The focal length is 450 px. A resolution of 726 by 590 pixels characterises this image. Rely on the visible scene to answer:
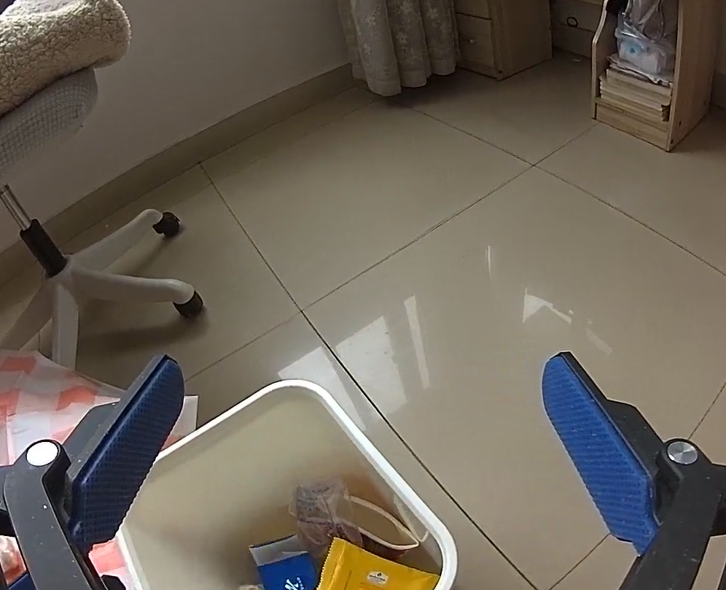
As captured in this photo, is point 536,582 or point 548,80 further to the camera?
point 548,80

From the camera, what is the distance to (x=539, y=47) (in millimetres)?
1238

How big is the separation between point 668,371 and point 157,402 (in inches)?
26.62

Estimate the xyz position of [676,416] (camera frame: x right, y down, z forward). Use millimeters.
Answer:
(433, 185, 501)

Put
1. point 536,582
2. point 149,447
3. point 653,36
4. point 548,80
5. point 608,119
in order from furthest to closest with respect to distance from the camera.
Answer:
point 548,80
point 608,119
point 653,36
point 536,582
point 149,447

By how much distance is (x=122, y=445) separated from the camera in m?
0.080

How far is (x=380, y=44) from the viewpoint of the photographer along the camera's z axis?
108.9 cm

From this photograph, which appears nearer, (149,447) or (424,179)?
(149,447)

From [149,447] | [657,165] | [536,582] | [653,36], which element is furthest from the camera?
[657,165]

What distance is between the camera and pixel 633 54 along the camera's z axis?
80.4 centimetres

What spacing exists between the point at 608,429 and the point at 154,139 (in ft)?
4.509

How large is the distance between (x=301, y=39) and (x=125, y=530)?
1.348 meters

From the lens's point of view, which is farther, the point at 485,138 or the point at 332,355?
the point at 485,138

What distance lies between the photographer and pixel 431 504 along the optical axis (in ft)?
1.733

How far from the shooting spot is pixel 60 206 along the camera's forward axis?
1123 millimetres

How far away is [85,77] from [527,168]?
2.871 feet

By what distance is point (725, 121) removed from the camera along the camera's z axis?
874 mm

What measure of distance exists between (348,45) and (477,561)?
1305mm

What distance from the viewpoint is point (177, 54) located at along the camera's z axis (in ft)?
3.494

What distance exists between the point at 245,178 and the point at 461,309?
0.721 m

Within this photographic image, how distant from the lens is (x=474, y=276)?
0.760 m

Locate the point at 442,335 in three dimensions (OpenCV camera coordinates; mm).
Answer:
(124, 65, 697)

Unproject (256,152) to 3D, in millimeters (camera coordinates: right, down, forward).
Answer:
(-313, -410, 1235)
